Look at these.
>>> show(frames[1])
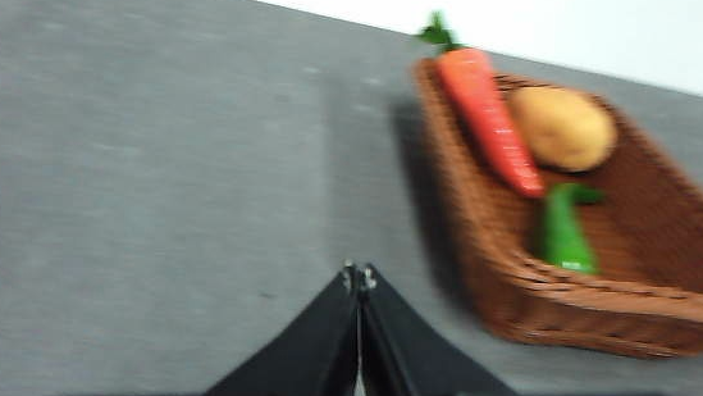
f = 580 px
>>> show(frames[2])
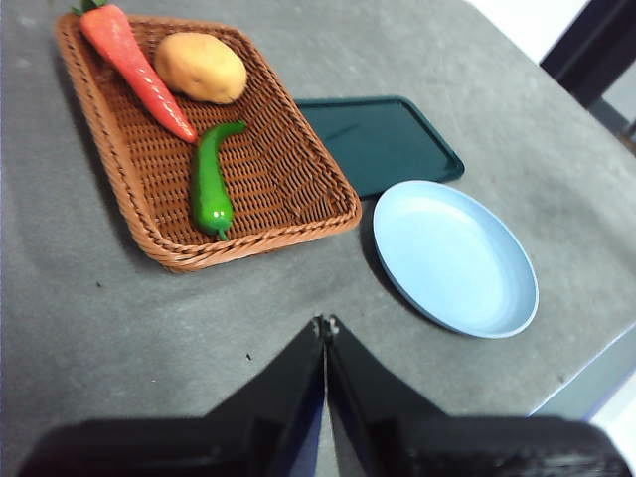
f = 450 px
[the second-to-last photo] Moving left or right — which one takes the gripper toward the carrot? right
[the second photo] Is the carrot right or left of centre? left
